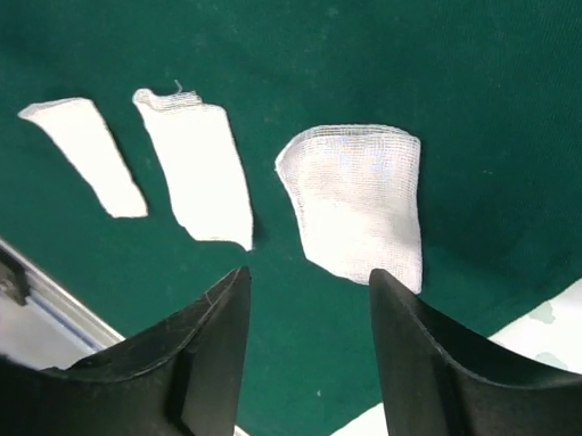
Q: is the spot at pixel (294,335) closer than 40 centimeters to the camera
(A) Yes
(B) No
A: A
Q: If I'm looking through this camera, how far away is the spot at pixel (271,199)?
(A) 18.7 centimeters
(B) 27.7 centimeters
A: A
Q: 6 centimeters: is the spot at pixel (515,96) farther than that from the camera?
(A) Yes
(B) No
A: A
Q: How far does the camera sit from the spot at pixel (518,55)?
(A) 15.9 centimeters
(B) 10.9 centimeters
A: B
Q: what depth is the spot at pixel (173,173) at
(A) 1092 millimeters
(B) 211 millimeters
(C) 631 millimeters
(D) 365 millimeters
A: B
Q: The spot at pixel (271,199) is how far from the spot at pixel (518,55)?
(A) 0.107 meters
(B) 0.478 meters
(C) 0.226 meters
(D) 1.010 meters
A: A
